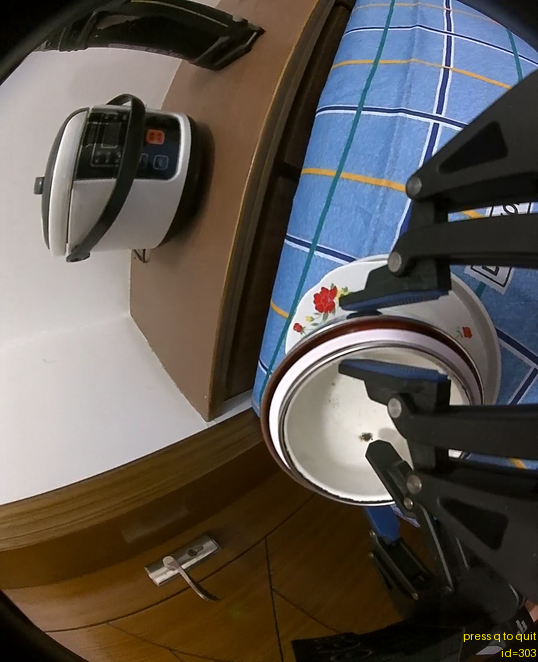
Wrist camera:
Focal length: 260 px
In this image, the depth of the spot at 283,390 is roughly 122mm.
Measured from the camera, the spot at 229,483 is 369mm away.
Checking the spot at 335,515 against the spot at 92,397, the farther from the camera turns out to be the spot at 335,515.
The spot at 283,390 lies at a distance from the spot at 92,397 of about 386mm.
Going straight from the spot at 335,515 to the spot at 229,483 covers 275mm.
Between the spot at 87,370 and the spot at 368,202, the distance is 512mm.
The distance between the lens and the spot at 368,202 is 190mm.
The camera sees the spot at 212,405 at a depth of 367mm.
